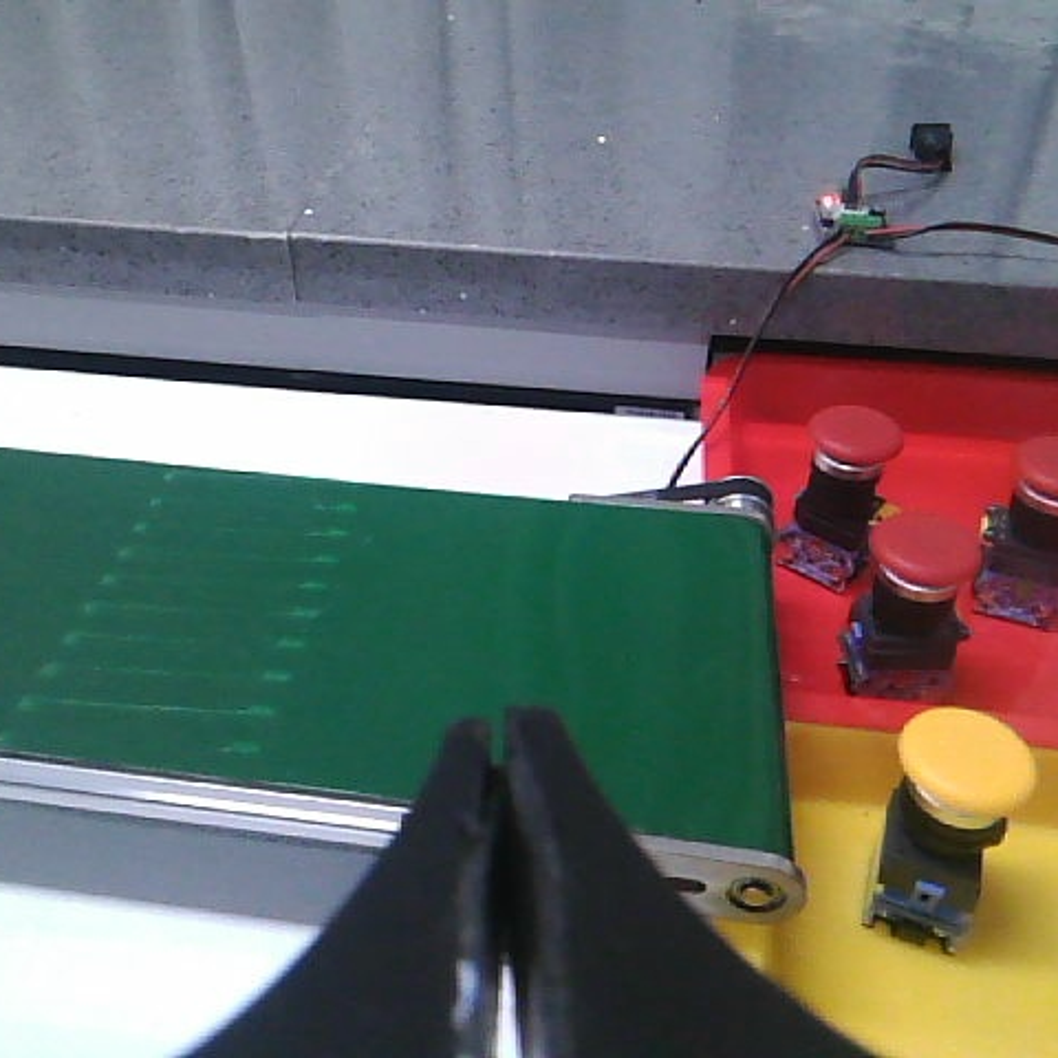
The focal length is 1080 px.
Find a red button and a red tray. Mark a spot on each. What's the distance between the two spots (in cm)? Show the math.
Red button: at (858, 435), depth ≈ 44.5 cm
Red tray: at (966, 417), depth ≈ 56.8 cm
Difference across the image ≈ 9.8 cm
Depth difference = 56.8 − 44.5 = 12.3 cm
Distance = √(difference across the image² + depth difference²) = √(9.8² + 12.3²) = 15.7 cm
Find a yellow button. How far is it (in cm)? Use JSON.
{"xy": [962, 754], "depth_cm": 31.6}
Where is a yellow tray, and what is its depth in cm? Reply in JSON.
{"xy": [1030, 990], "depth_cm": 33.9}
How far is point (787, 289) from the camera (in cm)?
52.6
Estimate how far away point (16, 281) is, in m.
0.596
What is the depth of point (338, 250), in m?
0.553
